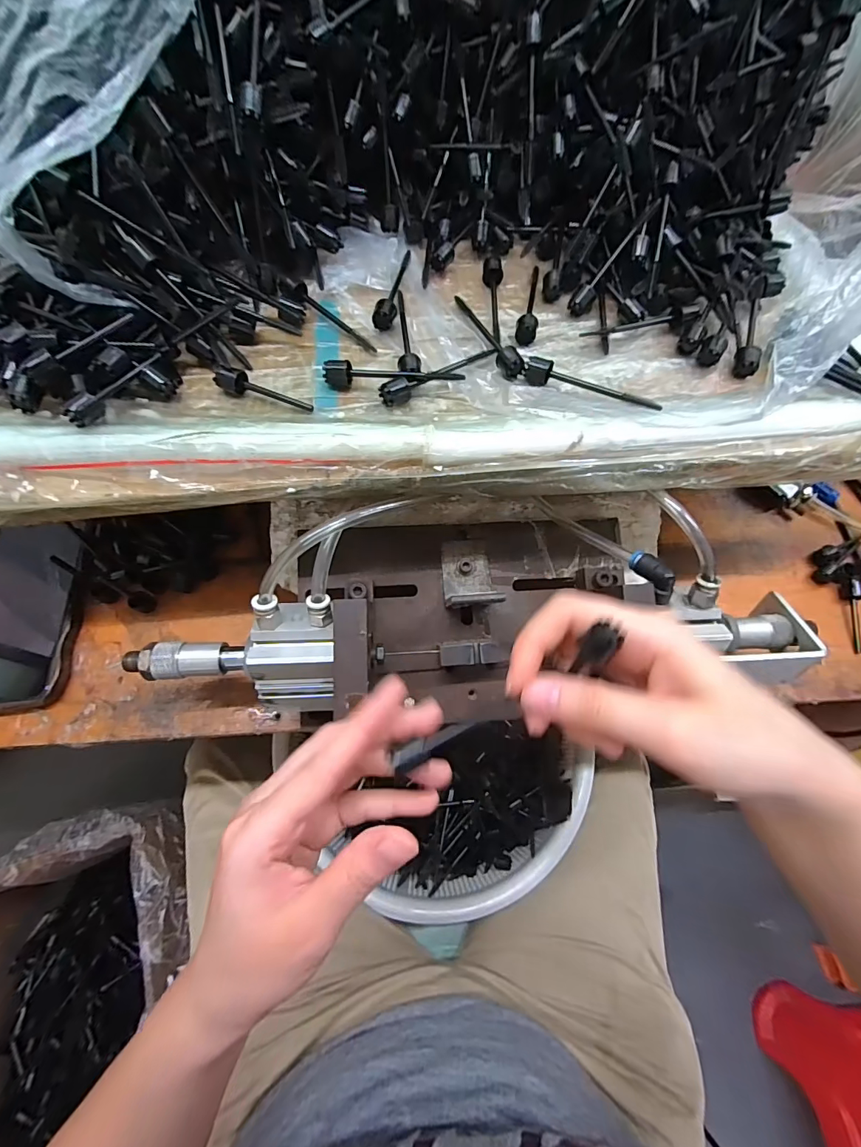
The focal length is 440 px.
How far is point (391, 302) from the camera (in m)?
0.308
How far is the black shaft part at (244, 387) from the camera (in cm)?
26.8
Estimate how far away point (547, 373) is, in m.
0.271
